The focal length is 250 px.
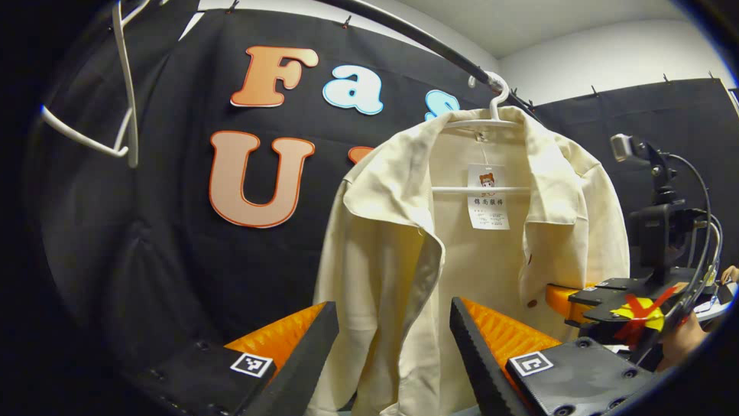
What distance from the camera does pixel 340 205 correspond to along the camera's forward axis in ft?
0.931

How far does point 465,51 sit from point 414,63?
197.1 cm

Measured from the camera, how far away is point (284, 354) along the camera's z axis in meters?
0.088

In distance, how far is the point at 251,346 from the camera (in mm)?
90

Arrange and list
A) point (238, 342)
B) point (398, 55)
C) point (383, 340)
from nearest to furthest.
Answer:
point (238, 342), point (383, 340), point (398, 55)

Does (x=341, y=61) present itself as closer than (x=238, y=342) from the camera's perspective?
No

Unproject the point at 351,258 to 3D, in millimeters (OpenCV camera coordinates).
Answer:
(-20, 63, 266)

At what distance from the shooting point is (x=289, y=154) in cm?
73.1

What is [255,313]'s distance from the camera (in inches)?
25.76

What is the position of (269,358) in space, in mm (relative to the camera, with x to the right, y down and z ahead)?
(-46, 76, 82)

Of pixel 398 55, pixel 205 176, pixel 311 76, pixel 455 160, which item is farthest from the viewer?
pixel 398 55

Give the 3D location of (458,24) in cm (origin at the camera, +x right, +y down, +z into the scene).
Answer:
(104.8, -260.4, 208.5)

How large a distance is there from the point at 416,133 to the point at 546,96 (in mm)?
2872

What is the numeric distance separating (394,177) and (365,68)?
91.5 cm

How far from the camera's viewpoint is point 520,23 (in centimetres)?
167.2

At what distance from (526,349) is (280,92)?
37.13 inches

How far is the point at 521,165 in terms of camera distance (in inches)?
10.47

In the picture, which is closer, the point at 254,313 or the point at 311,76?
the point at 254,313

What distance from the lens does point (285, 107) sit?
74.5 centimetres

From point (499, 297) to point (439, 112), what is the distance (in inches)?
40.34

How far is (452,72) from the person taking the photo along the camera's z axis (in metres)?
1.145

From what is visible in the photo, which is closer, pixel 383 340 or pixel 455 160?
pixel 383 340

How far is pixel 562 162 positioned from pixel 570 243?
112 mm
